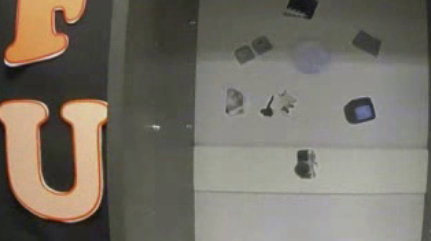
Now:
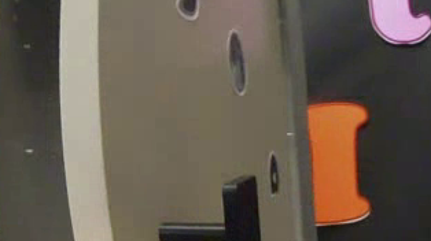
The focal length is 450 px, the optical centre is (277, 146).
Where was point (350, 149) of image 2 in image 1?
out of view
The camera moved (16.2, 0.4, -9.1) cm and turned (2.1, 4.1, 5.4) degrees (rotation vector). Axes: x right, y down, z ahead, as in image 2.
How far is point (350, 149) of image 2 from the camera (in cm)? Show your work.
Same point in image 1: out of view, so can't triangulate
Depth ≈ 91.6 cm
